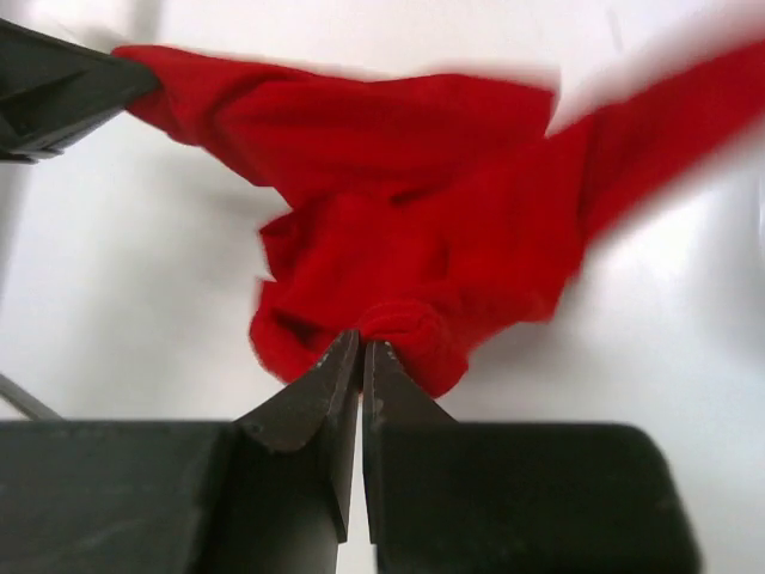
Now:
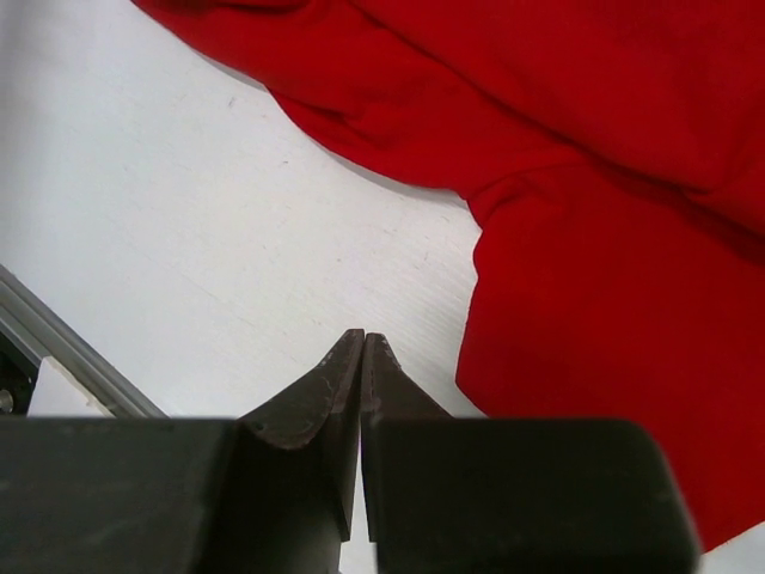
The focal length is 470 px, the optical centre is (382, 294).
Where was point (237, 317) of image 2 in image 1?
hidden
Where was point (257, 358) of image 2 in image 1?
hidden
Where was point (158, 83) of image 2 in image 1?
[204, 317]
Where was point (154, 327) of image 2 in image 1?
hidden
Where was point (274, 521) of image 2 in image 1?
on the gripper
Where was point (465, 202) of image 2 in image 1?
hidden
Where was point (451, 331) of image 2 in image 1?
hidden
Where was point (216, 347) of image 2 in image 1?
hidden
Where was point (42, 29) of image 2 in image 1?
[127, 286]
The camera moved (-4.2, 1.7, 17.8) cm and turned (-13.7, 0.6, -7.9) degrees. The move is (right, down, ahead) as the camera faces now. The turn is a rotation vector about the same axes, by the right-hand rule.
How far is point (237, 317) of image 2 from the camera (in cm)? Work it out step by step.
Match in image 1: hidden, so can't triangulate
Depth by eye ≈ 27.5 cm
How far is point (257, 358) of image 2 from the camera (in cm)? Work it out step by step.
Match in image 1: hidden, so can't triangulate
Depth by eye ≈ 27.0 cm
